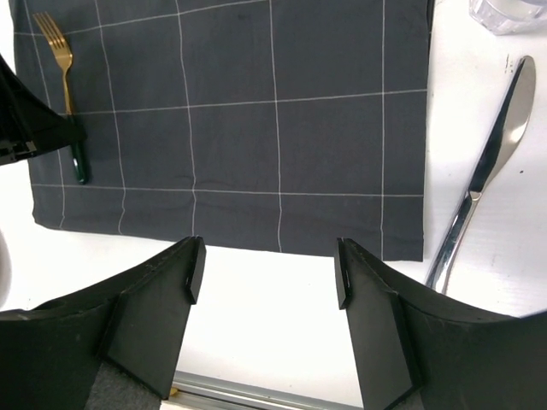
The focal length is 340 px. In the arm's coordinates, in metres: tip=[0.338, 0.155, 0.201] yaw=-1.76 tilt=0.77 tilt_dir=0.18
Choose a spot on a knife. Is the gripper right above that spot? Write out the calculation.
Knife: at (487, 172)
Spot straight below the gripper: (340, 193)
Gap right in the image ≈ 0.122 m
Gap up in the image ≈ 0.023 m
Image right, in the arm's axes = (cos(yaw), sin(yaw)) = (cos(-1.76), sin(-1.76)) = (-0.188, -0.982)
Image up, in the arm's axes = (-sin(yaw), cos(yaw)) = (0.982, -0.188)
Move = gap right * image right + gap up * image up = 0.122 * (-0.188, -0.982) + 0.023 * (0.982, -0.188) = (0.000, -0.124) m
Goal = tip + move = (0.338, 0.155) + (0.000, -0.124) = (0.338, 0.031) m
Length of the move = sqrt(0.000^2 + (-0.124)^2) = 0.124 m
Lined up (within 0.02 m)? 0.124 >= 0.02, so no
